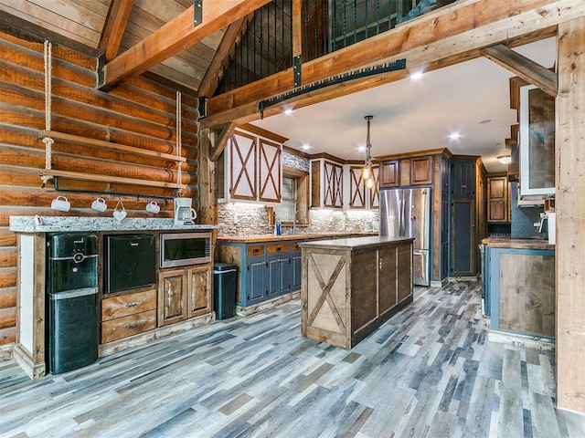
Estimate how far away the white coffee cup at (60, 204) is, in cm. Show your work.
Endpoints: (51, 203), (70, 204)
Real span ≈ 18.8 cm
Span in pixels = √((70 − 51)² + (204 − 203)²) = 19 px
Focal length ≈ 310 px
Depth = focal length × real span ÷ span in pixels = 310 × 18.8 ÷ 19 = 306.7 cm
